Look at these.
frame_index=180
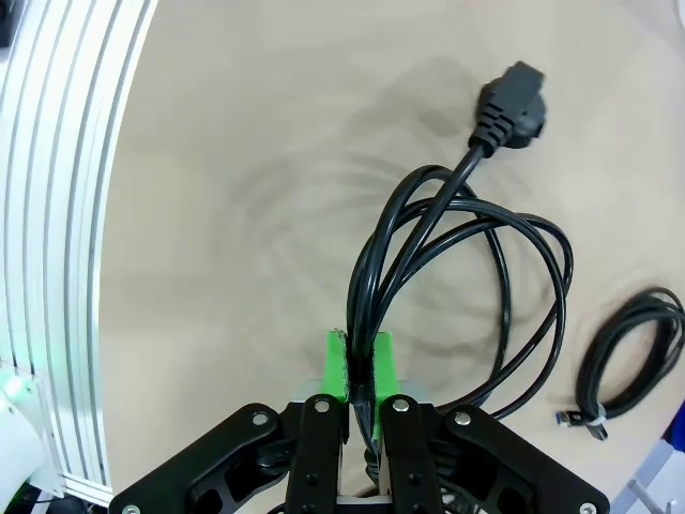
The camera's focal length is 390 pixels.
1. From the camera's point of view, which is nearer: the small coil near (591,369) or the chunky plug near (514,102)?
chunky plug
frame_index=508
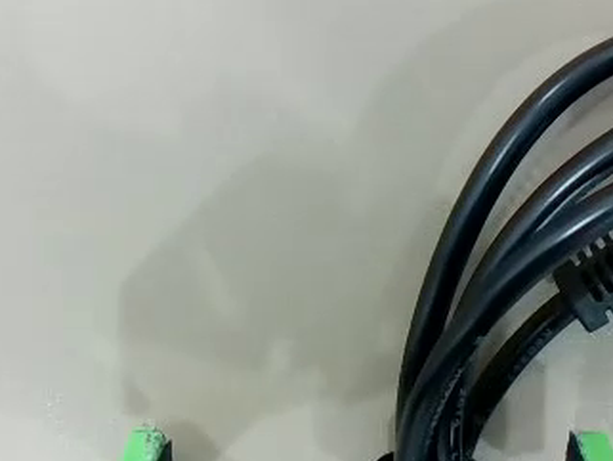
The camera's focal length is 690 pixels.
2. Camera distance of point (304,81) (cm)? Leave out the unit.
13
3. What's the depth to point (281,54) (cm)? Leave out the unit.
13
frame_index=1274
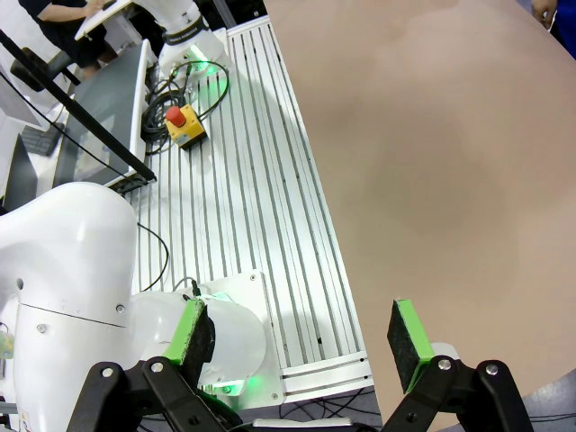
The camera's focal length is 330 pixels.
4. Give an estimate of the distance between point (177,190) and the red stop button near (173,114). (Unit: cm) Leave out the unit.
18
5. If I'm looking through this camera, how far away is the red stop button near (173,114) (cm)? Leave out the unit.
68
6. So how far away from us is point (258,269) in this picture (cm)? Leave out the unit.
59
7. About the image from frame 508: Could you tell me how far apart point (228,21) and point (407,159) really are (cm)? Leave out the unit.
4
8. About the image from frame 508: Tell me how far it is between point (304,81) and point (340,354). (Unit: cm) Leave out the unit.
6
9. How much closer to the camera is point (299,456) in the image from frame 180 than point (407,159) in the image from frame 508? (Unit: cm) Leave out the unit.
5
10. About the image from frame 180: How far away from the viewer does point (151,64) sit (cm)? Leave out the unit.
16
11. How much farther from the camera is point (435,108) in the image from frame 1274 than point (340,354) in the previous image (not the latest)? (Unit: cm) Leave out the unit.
31
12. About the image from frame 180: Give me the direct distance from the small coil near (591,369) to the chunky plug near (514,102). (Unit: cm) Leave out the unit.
21
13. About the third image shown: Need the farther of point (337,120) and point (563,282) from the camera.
point (337,120)
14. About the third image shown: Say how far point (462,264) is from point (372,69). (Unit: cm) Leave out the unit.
36
